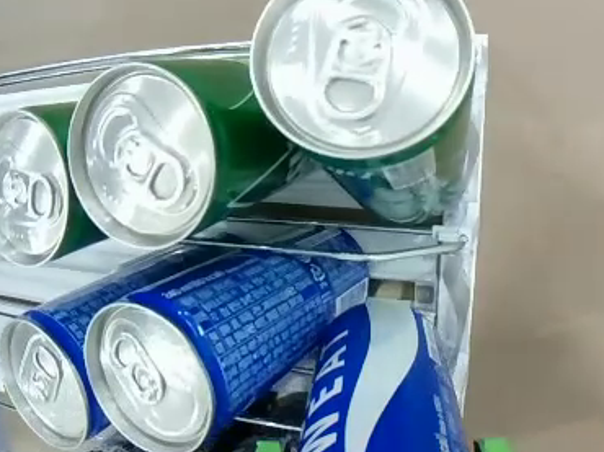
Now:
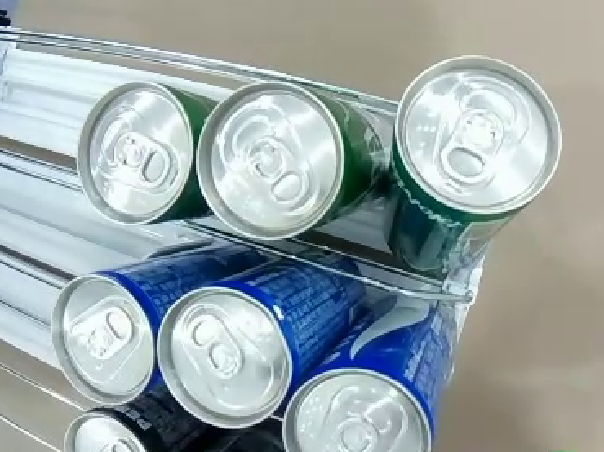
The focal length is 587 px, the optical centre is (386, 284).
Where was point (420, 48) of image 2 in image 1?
out of view
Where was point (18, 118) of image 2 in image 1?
out of view
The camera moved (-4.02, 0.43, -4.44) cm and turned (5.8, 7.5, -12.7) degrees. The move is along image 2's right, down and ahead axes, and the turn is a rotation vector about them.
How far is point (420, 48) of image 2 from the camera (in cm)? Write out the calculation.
Match in image 1: out of view, so can't triangulate
Estimated depth: about 30.7 cm
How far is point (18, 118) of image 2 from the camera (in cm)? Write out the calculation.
Match in image 1: out of view, so can't triangulate
Estimated depth: about 34.8 cm
